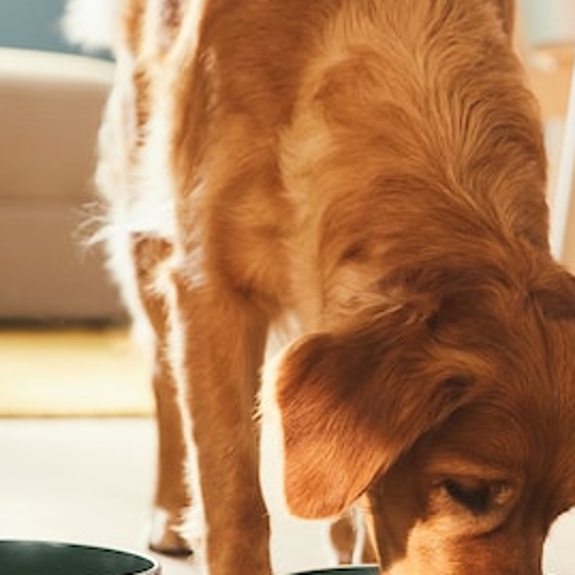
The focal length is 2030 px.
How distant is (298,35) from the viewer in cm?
173

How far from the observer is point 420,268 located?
1510mm

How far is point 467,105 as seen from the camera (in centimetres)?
164

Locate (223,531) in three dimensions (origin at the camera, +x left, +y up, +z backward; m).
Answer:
(0.05, -0.21, -1.75)

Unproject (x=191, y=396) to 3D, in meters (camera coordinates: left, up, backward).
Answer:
(0.08, -0.10, -1.79)

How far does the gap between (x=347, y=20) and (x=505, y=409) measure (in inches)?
17.2

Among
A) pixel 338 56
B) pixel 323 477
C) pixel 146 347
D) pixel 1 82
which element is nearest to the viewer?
pixel 323 477

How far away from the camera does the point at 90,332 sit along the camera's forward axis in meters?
4.79

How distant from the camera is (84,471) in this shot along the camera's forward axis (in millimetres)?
2756

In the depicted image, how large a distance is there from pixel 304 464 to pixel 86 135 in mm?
3509

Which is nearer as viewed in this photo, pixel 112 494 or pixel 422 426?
pixel 422 426

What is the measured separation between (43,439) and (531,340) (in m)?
1.72

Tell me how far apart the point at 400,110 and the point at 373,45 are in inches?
3.3

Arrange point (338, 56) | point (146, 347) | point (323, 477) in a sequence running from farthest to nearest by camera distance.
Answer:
point (146, 347), point (338, 56), point (323, 477)

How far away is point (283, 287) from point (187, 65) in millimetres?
224

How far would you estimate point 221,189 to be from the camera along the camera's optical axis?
5.69 feet

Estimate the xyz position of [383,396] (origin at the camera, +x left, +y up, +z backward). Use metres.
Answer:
(-0.07, -0.08, -1.43)

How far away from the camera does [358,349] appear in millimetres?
1450

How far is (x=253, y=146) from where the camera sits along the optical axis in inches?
67.6

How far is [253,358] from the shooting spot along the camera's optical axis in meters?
1.82

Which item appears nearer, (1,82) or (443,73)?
(443,73)

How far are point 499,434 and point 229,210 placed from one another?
403 mm

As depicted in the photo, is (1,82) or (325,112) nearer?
(325,112)
